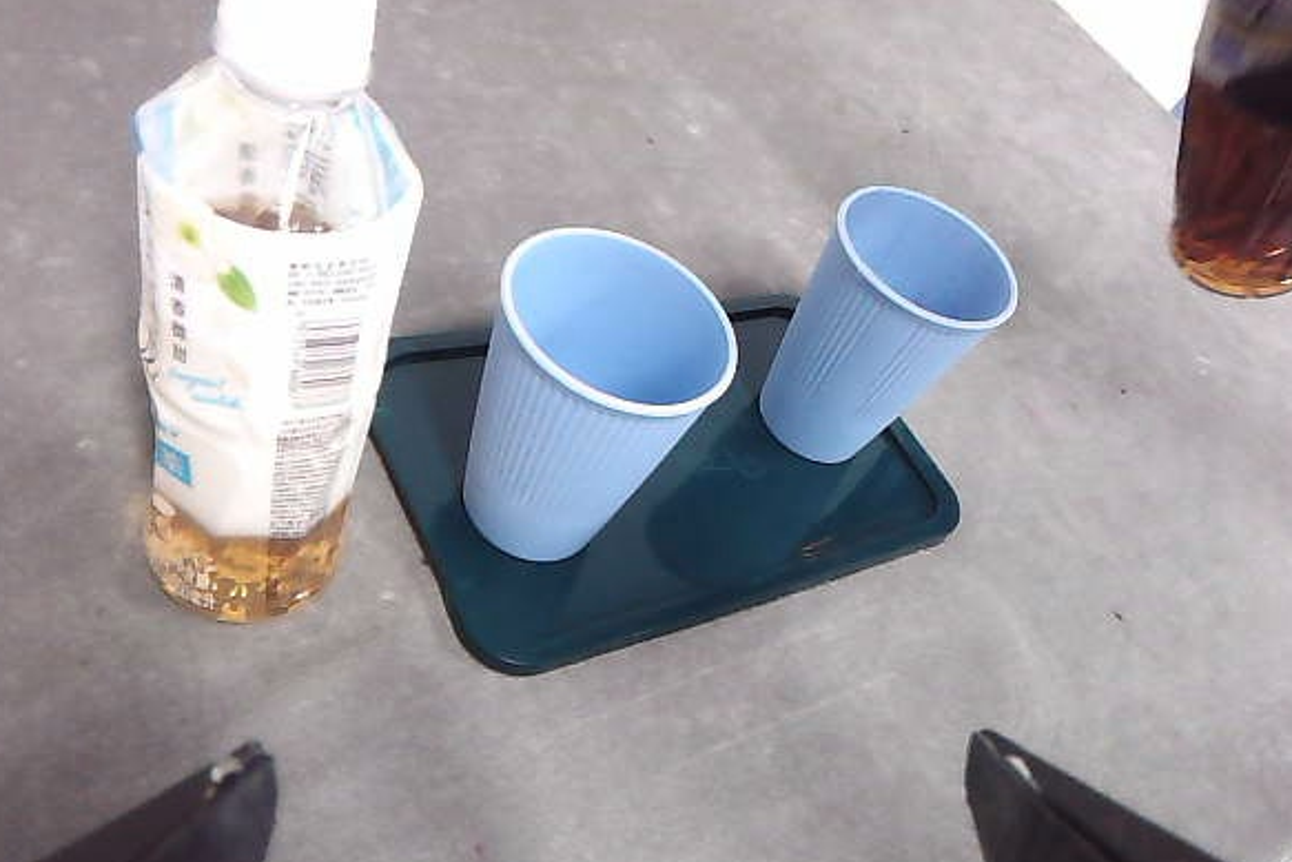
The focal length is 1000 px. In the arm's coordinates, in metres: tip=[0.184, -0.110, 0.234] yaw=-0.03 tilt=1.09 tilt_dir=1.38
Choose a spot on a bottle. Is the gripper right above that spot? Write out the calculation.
Bottle: pixel (280, 180)
Spot straight below the gripper: below the image
Gap right in the image ≈ -0.070 m
Gap up in the image ≈ 0.142 m
Image right, in the arm's axes = (cos(yaw), sin(yaw)) = (cos(-0.03), sin(-0.03)) = (1.000, -0.030)
Image up, in the arm's axes = (-sin(yaw), cos(yaw)) = (0.030, 1.000)
Move = gap right × image right + gap up × image up = -0.070 × (1.000, -0.030) + 0.142 × (0.030, 1.000) = (-0.066, 0.144) m
Goal = tip + move = (0.184, -0.110) + (-0.066, 0.144) = (0.118, 0.034) m
Distance to move = √((-0.066)² + 0.144²) = 0.158 m
Lined up (within 0.02 m)? 0.158 ≥ 0.02, so no
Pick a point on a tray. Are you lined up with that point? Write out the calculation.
Tray: pixel (736, 524)
Spot straight below the gripper: below the image
Gap right in the image ≈ 0.115 m
Gap up in the image ≈ 0.235 m
Image right, in the arm's axes = (cos(yaw), sin(yaw)) = (cos(-0.03), sin(-0.03)) = (1.000, -0.030)
Image up, in the arm's axes = (-sin(yaw), cos(yaw)) = (0.030, 1.000)
Move = gap right × image right + gap up × image up = 0.115 × (1.000, -0.030) + 0.235 × (0.030, 1.000) = (0.122, 0.232) m
Goal = tip + move = (0.184, -0.110) + (0.122, 0.232) = (0.306, 0.122) m
Distance to move = √(0.122² + 0.232²) = 0.262 m
Lined up (within 0.02 m)? 0.262 ≥ 0.02, so no
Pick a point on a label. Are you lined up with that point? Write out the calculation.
Label: pixel (264, 324)
Spot straight below the gripper: below the image
Gap right in the image ≈ -0.071 m
Gap up in the image ≈ 0.130 m
Image right, in the arm's axes = (cos(yaw), sin(yaw)) = (cos(-0.03), sin(-0.03)) = (1.000, -0.030)
Image up, in the arm's axes = (-sin(yaw), cos(yaw)) = (0.030, 1.000)
Move = gap right × image right + gap up × image up = -0.071 × (1.000, -0.030) + 0.130 × (0.030, 1.000) = (-0.067, 0.132) m
Goal = tip + move = (0.184, -0.110) + (-0.067, 0.132) = (0.117, 0.022) m
Distance to move = √((-0.067)² + 0.132²) = 0.148 m
Lined up (within 0.02 m)? 0.148 ≥ 0.02, so no
